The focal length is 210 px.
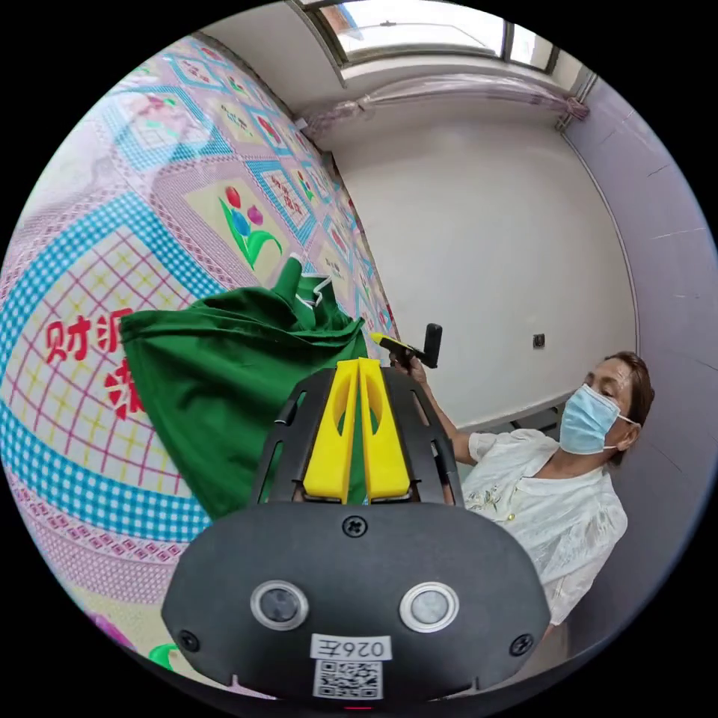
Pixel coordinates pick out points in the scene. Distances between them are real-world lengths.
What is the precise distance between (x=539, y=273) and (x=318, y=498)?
180.7 centimetres

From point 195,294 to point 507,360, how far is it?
169.5 centimetres

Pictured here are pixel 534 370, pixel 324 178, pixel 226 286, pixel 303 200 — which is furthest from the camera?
pixel 534 370

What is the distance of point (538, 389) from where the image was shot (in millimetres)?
1312

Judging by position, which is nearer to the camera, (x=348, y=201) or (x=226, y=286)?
(x=226, y=286)

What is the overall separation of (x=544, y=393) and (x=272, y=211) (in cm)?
198.5

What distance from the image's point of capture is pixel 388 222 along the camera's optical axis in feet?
4.157

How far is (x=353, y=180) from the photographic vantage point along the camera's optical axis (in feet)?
4.001

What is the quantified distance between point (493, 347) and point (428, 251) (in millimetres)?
807

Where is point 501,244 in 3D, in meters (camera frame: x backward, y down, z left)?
(-1.127, -0.836, -0.966)

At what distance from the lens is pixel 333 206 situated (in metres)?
0.929

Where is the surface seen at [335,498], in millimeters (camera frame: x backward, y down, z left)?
(-62, 44, 9)

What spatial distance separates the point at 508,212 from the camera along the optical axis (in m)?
1.038

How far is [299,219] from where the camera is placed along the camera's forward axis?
0.479 m

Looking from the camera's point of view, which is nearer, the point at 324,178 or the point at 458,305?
the point at 324,178

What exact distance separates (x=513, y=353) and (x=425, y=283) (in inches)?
32.09

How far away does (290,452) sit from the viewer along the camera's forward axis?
72 mm

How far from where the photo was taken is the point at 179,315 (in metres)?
0.134

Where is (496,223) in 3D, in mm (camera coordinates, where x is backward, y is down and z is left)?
(-1088, -993, -942)

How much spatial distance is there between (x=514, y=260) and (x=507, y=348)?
2.079ft

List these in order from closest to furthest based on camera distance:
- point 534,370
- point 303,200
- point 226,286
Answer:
1. point 226,286
2. point 303,200
3. point 534,370

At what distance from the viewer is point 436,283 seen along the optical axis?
1.313 meters

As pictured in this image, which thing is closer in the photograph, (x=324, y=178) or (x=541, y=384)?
(x=324, y=178)
